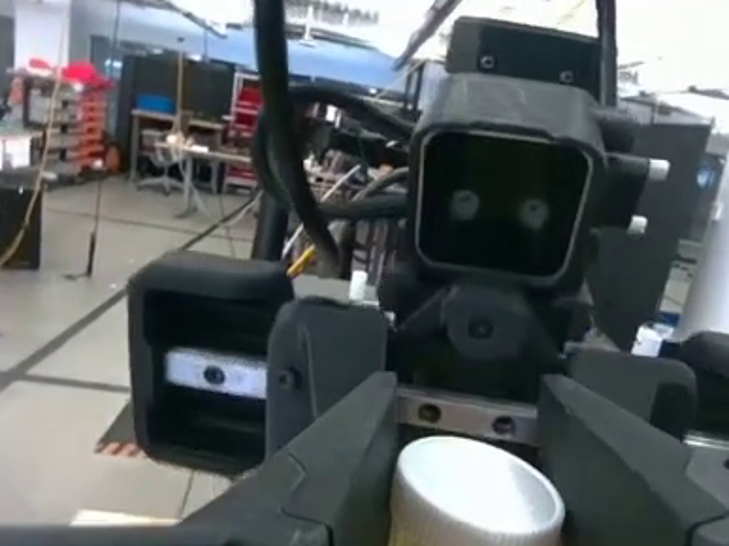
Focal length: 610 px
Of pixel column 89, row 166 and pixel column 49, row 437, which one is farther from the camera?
pixel column 89, row 166
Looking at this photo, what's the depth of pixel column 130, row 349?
17 cm
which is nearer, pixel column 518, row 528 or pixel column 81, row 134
pixel column 518, row 528
